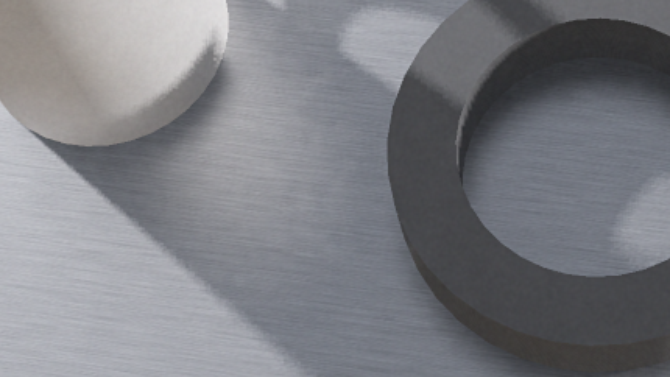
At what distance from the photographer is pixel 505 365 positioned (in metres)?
0.49

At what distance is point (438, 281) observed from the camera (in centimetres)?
47.6

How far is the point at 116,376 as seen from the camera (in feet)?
1.65

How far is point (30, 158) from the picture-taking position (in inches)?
20.91
